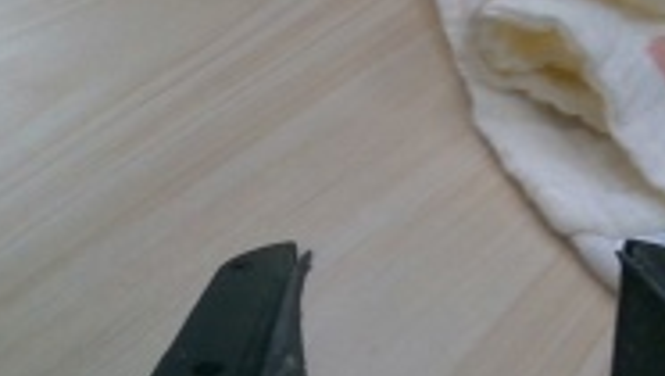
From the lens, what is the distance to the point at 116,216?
0.20 metres

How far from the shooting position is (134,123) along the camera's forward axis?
220 millimetres

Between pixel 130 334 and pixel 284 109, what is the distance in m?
0.08

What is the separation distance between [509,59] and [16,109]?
14.4 cm

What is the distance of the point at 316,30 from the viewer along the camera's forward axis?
0.26m

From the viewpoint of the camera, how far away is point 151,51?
0.784 feet

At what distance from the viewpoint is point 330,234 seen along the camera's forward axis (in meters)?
0.20

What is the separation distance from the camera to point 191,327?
8.6cm

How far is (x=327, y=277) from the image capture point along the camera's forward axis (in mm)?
193

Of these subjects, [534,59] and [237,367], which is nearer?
[237,367]

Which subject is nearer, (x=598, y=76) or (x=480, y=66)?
(x=598, y=76)

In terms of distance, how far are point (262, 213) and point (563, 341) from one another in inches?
3.28

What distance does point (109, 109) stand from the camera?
222 mm

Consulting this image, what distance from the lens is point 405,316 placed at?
7.40 inches

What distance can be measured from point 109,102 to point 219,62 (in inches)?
1.39

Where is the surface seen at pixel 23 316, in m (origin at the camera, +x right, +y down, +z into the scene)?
(-0.069, 0.029, 0.178)

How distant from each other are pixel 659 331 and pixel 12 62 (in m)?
0.20

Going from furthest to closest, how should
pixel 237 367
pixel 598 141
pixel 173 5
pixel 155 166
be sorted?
pixel 173 5 → pixel 598 141 → pixel 155 166 → pixel 237 367

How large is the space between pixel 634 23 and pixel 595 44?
0.03 m

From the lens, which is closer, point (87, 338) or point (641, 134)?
point (87, 338)

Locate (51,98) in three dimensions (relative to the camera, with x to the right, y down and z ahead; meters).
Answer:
(-0.077, -0.024, 0.222)

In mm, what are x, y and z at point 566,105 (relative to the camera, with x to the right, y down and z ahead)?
(72, -25, 235)

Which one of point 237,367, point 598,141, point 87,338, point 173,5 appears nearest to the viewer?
point 237,367
